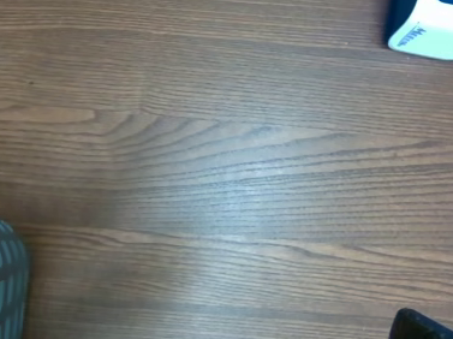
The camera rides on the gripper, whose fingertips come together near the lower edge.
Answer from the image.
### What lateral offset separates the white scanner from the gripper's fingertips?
Right by 25.6 cm.

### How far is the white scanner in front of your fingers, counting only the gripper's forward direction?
33.4 cm.

